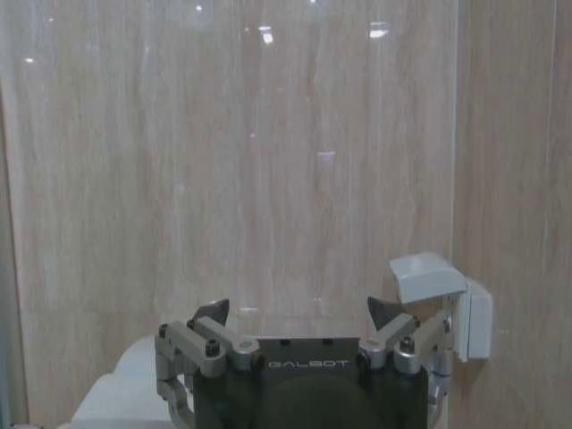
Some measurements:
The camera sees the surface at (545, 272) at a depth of 383 millimeters.
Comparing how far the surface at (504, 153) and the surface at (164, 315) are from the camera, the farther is the surface at (164, 315).
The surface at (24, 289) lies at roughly 731 millimeters from the camera.
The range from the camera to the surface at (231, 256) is 675 millimeters.
